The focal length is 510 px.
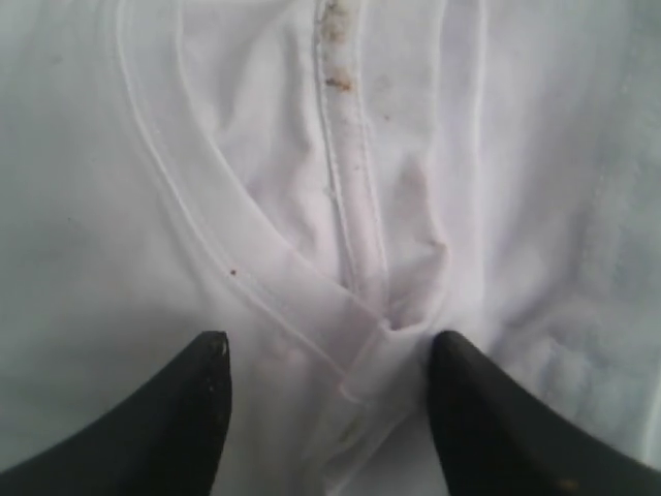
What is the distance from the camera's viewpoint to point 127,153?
0.130 meters

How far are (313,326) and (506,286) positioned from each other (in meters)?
0.046

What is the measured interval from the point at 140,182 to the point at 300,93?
0.150ft

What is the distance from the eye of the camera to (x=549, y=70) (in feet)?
0.381

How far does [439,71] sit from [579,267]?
55 millimetres

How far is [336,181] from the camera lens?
122mm

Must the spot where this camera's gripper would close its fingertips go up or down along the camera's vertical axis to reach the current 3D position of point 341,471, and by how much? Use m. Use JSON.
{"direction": "down", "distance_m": 0.026}

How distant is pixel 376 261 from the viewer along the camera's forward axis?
0.396ft

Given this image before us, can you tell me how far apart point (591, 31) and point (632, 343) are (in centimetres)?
6.7

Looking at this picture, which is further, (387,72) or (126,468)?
(387,72)

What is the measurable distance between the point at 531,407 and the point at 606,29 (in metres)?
0.081

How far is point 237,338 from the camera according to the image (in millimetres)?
124

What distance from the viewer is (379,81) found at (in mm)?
123

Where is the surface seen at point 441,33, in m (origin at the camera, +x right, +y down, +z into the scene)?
(0.027, -0.047, 0.123)

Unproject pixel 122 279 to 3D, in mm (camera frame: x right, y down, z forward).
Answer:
(-51, 13, 127)

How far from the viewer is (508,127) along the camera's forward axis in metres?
0.119

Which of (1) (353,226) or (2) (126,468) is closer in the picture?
(2) (126,468)

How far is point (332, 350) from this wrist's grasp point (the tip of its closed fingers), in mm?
3

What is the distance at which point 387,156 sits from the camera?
121 millimetres

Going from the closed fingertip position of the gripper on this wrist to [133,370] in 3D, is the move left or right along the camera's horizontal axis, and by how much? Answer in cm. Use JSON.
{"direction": "left", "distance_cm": 4.8}

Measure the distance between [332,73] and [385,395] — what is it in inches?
3.05

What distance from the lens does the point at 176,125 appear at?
129mm

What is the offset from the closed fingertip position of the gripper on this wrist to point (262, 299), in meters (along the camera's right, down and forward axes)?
(-0.015, -0.015, 0.003)

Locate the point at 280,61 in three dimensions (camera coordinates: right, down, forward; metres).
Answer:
(-0.012, -0.041, 0.127)
